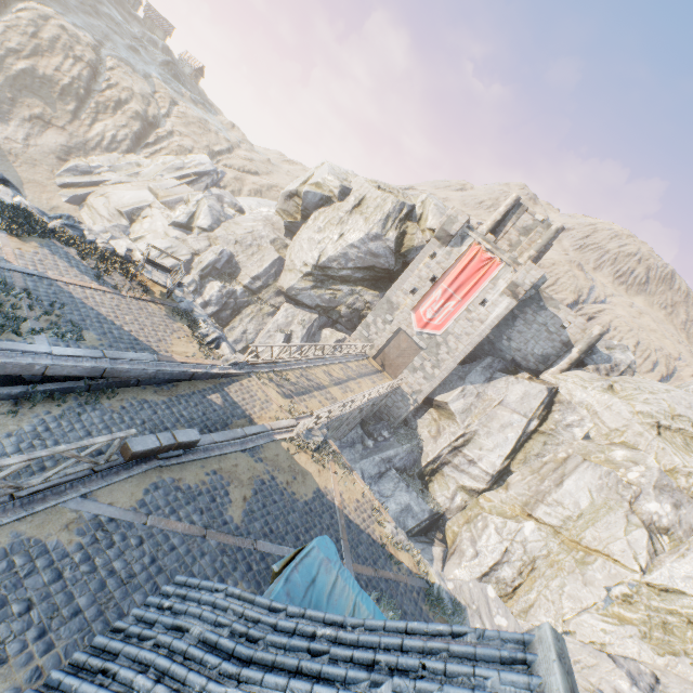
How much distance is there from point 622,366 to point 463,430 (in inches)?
558

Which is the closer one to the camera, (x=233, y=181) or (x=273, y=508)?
(x=273, y=508)

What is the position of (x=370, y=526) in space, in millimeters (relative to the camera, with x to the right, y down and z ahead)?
(923, 6833, 13133)

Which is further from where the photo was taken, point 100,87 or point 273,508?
point 100,87

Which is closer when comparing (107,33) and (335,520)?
(335,520)

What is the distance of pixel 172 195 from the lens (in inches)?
1558

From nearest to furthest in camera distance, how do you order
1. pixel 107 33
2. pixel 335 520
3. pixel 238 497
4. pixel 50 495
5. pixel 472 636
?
pixel 472 636 → pixel 50 495 → pixel 238 497 → pixel 335 520 → pixel 107 33

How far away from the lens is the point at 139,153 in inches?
1810

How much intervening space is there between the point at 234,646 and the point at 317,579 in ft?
10.6

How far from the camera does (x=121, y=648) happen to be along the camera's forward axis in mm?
3123

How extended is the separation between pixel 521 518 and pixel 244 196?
2132 inches

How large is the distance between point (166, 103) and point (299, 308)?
49111 millimetres

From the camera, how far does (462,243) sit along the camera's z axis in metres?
29.6

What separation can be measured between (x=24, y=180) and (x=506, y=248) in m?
44.8

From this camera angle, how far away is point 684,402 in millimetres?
25359

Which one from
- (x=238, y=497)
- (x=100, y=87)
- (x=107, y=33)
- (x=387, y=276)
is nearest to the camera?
(x=238, y=497)

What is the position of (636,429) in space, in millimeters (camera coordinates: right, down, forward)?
(19801, 5663, 23688)

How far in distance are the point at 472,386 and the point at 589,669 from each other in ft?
63.8

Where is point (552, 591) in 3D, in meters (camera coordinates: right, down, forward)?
(10.66, 12.67, 17.91)

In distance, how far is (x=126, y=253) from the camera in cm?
1662

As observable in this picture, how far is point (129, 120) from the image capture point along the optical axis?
46.6m

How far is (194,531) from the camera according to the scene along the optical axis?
8.46 meters

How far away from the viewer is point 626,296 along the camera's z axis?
74.8m
